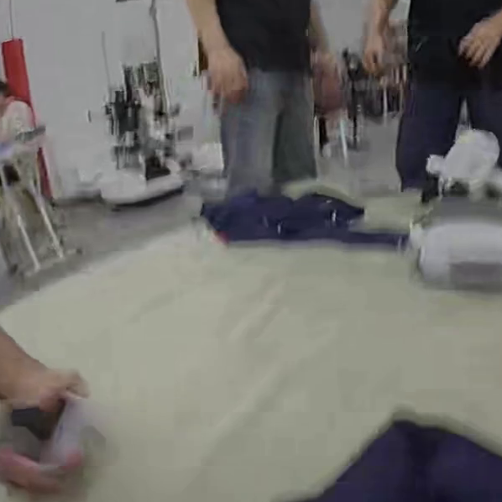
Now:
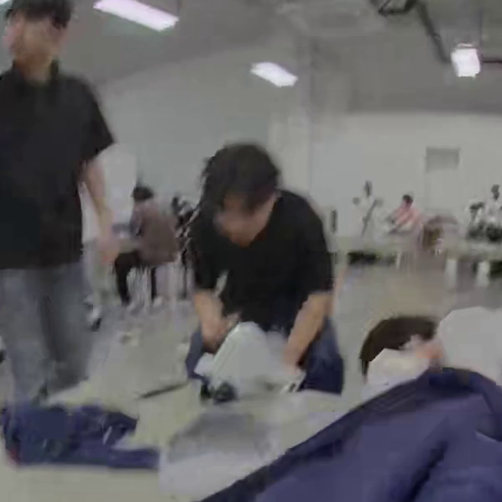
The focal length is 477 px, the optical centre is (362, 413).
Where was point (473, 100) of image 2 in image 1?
out of view
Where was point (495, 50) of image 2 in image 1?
out of view
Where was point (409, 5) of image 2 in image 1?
out of view
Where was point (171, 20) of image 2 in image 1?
out of view
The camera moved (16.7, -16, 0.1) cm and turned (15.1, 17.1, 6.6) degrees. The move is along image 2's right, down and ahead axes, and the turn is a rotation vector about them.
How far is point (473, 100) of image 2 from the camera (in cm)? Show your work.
Match in image 1: out of view, so can't triangulate
Estimated depth ≈ 695.6 cm
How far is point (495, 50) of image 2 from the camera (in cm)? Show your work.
Match in image 1: out of view, so can't triangulate
Estimated depth ≈ 654.1 cm
